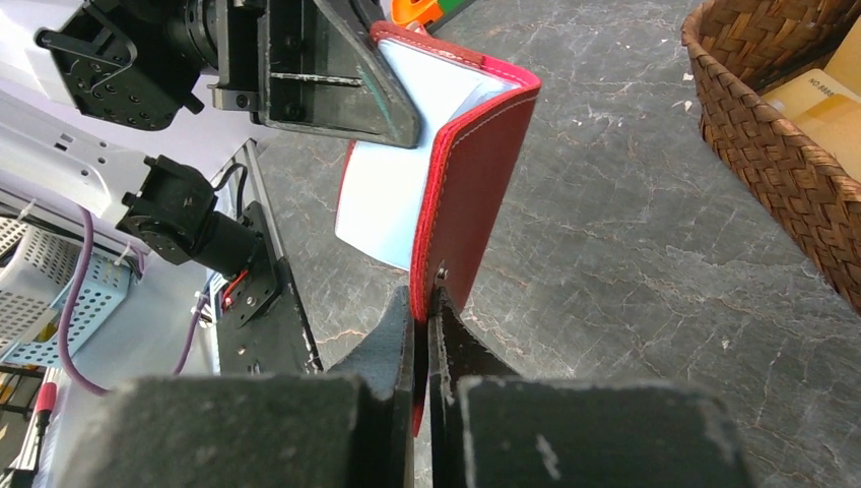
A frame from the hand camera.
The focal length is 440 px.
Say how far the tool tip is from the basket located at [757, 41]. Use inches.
9.1

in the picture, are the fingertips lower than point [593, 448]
no

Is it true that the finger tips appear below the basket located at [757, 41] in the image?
yes

